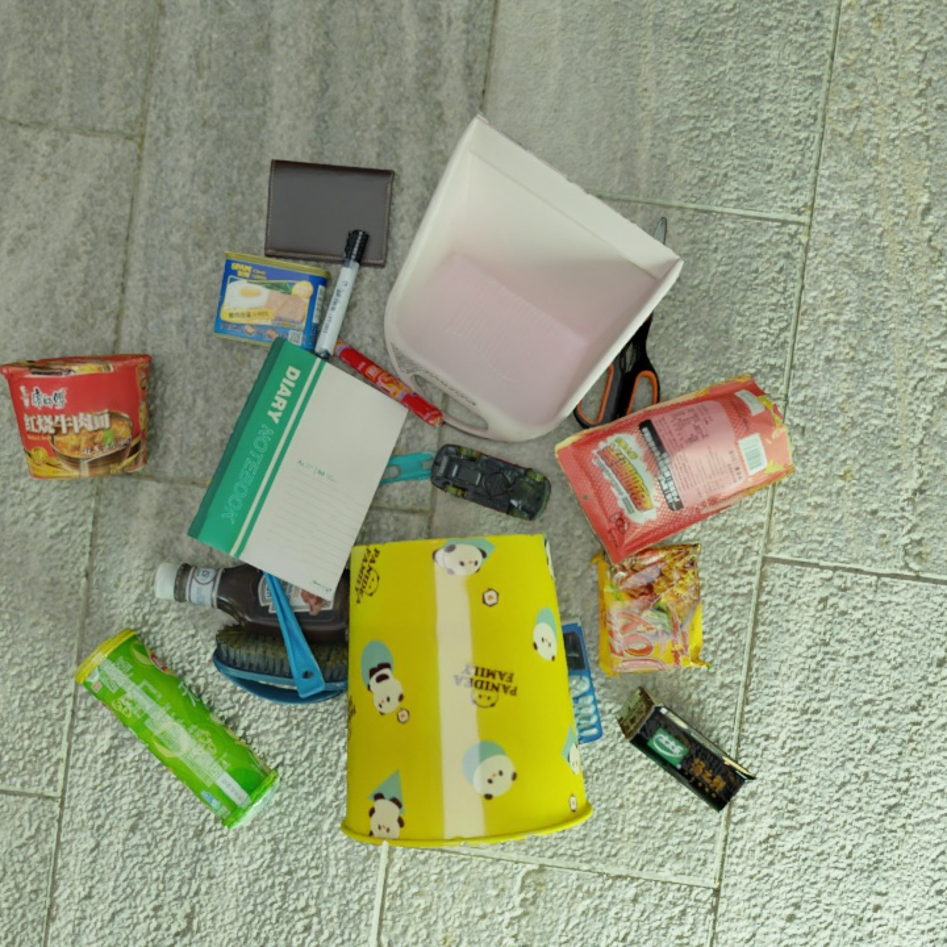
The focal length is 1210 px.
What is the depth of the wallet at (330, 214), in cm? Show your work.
Opposite edges: (267, 207), (389, 219)
Actual size across the line of sight ~ 12.2 cm
Size in pixels = sqrt((389 - 267)**2 + (219 - 207)**2) = 123 px
Depth = focal length * actual size / size in pixels = 1210 * 12.2 / 123 = 120.0 cm
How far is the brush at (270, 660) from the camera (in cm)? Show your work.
Opposite edges: (213, 656), (346, 680)
Actual size across the line of sight ~ 13.3 cm
Size in pixels = sqrt((346 - 213)**2 + (680 - 656)**2) = 135 px
Depth = focal length * actual size / size in pixels = 1210 * 13.3 / 135 = 119.2 cm
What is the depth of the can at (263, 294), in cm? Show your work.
Opposite edges: (220, 293), (322, 311)
Actual size across the line of sight ~ 10.1 cm
Size in pixels = sqrt((322 - 220)**2 + (311 - 293)**2) = 104 px
Depth = focal length * actual size / size in pixels = 1210 * 10.1 / 104 = 117.5 cm
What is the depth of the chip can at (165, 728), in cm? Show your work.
Opposite edges: (96, 647), (257, 807)
Actual size across the line of sight ~ 22.1 cm
Size in pixels = sqrt((257 - 96)**2 + (807 - 647)**2) = 227 px
Depth = focal length * actual size / size in pixels = 1210 * 22.1 / 227 = 117.8 cm
